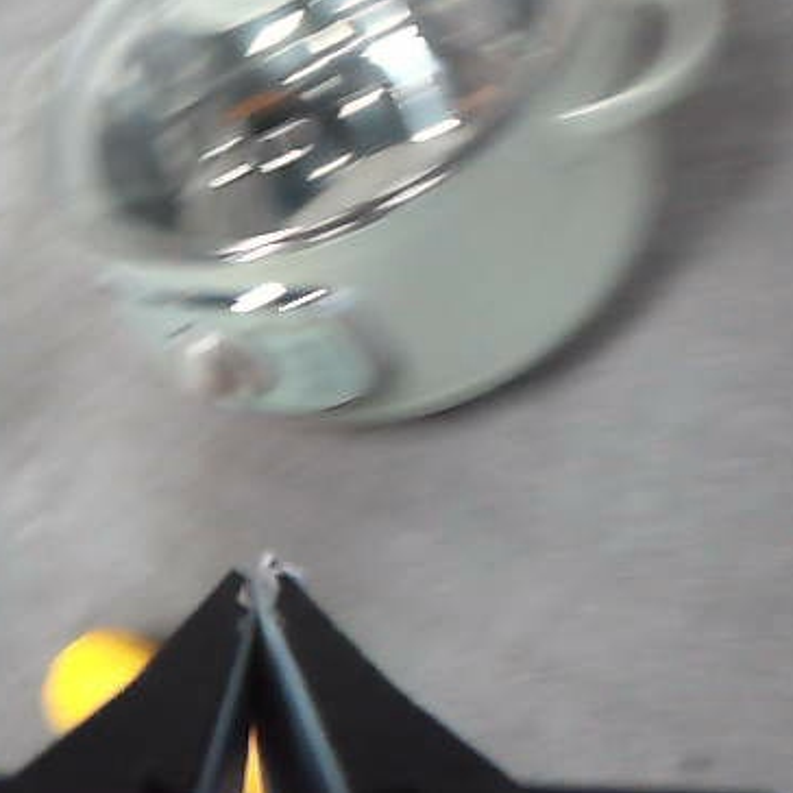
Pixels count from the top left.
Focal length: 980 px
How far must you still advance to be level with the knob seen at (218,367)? about 24.1 centimeters
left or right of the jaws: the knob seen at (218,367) left
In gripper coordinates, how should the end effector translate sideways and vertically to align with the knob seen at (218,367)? left: 1.8 centimeters, down: 5.1 centimeters
